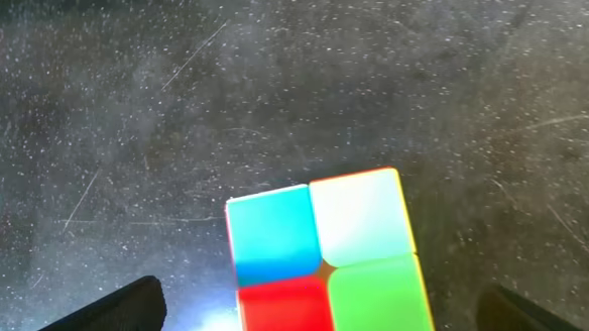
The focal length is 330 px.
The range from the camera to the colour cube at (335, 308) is 9 cm.
